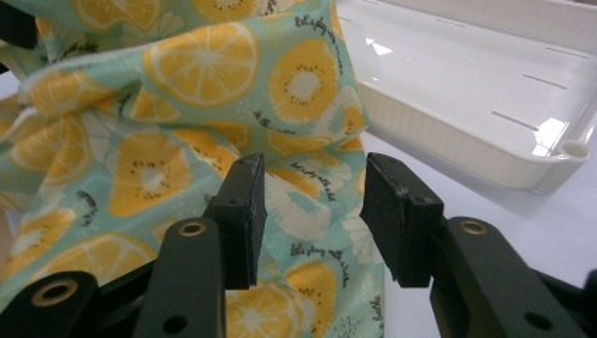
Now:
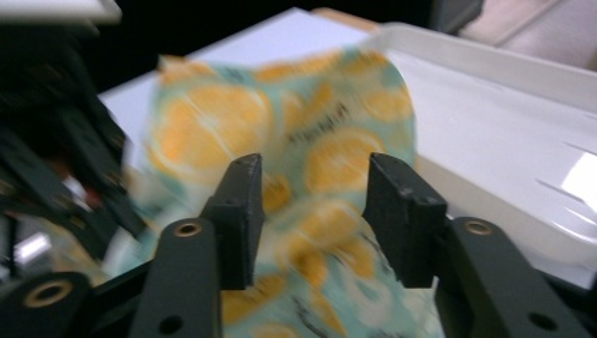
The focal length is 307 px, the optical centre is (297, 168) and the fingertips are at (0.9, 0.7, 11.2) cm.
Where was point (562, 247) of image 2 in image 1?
[511, 171]
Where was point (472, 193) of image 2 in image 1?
[423, 123]
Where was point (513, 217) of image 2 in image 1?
[464, 145]
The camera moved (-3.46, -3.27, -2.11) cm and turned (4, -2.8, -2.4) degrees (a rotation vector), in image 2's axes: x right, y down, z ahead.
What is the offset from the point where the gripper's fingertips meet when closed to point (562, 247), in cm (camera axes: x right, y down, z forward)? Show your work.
Same point in image 1: (511, 171)
Lens distortion: small
Corrected for the turn = (511, 171) rotated by (-4, 2.8, 2.4) degrees = (534, 203)
Disparity in y = 203 - 247 = -44 px
Pixels from centre = 203 - 168 = 35 px
Depth = (focal length × move down - pixels from centre × move ahead) / disparity = (307 × (-3.27) - 35 × (-2.11)) / (-44) = (-1003.89 - (-73.85)) / (-44) = -930.04 / (-44) = 21.1 cm
Right of the camera ≈ 18.4 cm
Down from the camera ≈ 5.4 cm
From the fingertips = (right, down, depth) - fingertips = (18.4, 5.4, 21.1) - (0.9, 0.7, 11.2) = (17.5, 4.7, 9.9) cm
Between the fingers? no
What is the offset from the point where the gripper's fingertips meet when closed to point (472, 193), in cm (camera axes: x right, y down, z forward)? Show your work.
Same point in image 1: (423, 123)
Lens distortion: small
Corrected for the turn = (423, 123) rotated by (-4, 2.8, 2.4) degrees = (441, 150)
Disparity in y = 150 - 193 = -43 px
Pixels from centre = 150 - 168 = -18 px
Depth = (focal length × move down - pixels from centre × move ahead) / disparity = (307 × (-3.27) - (-18) × (-2.11)) / (-43) = (-1003.89 - 37.98) / (-43) = -1041.87 / (-43) = 24.2 cm
Right of the camera = (x - centre x) × depth / focal length = (472 - 297) × 24.2 / 307 = 13.8 cm
Down from the camera = (y - centre y) × depth / focal length = (193 - 168) × 24.2 / 307 = 2.0 cm
From the fingertips = (right, down, depth) - fingertips = (13.8, 2.0, 24.2) - (0.9, 0.7, 11.2) = (12.9, 1.3, 13.0) cm
Between the fingers? no
